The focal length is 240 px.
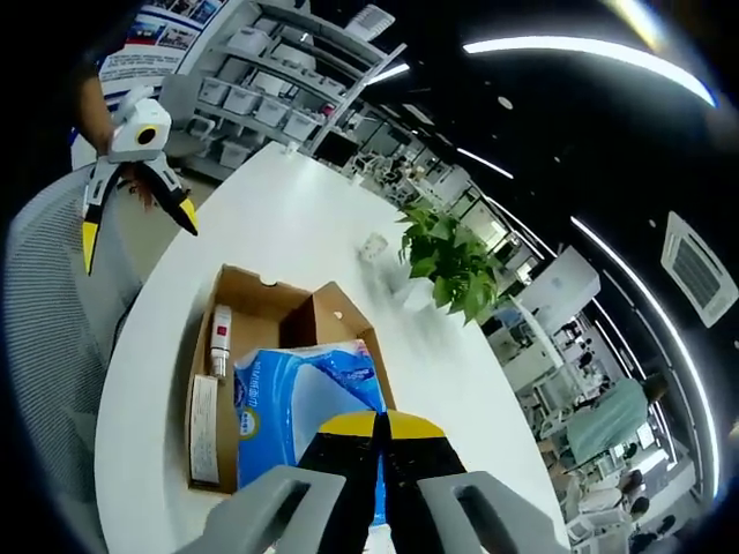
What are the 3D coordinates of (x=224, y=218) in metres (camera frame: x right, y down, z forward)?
(-0.379, -0.191, 0.478)

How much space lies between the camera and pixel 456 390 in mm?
618

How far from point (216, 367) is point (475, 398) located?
662mm

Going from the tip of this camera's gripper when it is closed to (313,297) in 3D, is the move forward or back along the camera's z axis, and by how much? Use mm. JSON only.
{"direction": "forward", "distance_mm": 245}

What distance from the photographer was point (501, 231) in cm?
558.1

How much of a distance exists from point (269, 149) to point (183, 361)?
1258 mm

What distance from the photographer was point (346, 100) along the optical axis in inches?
59.63

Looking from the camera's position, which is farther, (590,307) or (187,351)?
(590,307)

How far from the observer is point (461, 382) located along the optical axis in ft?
2.169

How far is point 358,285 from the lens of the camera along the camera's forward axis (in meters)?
0.668

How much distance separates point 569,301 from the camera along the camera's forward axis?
163.75 inches

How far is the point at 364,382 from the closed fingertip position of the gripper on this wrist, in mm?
26

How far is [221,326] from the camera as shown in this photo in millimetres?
288

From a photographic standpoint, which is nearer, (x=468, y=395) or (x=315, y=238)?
(x=468, y=395)

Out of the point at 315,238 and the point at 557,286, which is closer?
the point at 315,238

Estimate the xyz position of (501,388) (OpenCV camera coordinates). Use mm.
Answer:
(463, 351, 820)

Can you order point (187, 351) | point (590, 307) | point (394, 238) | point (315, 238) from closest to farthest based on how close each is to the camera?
point (187, 351) → point (315, 238) → point (394, 238) → point (590, 307)

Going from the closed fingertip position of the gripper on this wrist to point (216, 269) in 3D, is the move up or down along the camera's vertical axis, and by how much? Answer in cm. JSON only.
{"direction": "up", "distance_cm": 10.8}

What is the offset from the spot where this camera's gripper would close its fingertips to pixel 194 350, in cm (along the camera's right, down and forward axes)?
(-27.3, 1.8, 13.5)

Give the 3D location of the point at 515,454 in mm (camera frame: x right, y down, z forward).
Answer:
(422, 495, 570)

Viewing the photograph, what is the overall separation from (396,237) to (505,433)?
1022 mm

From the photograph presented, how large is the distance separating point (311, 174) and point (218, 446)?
1239 millimetres

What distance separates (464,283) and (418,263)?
15.1cm

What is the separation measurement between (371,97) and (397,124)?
105.5cm

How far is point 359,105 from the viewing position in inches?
190.75

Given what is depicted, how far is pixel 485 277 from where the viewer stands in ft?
2.084

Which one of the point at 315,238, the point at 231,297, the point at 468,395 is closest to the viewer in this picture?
the point at 231,297
